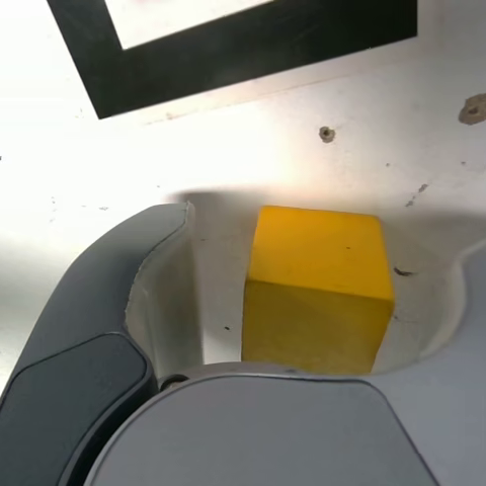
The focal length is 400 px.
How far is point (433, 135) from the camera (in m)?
0.113
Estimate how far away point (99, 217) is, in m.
0.164
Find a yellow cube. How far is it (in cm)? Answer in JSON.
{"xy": [319, 299], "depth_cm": 10.8}
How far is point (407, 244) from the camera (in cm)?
13.6
